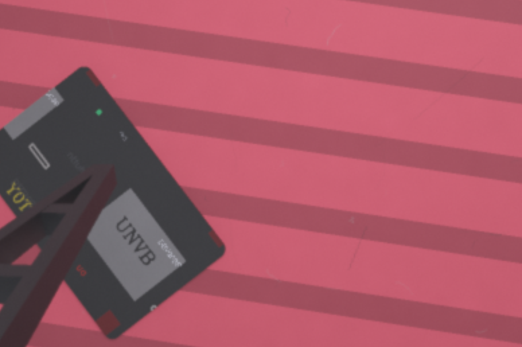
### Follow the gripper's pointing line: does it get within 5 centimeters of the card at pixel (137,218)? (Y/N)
N

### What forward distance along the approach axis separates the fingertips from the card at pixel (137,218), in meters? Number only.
0.075

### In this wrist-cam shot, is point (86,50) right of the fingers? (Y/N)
N

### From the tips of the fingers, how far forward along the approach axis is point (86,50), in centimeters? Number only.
10.3

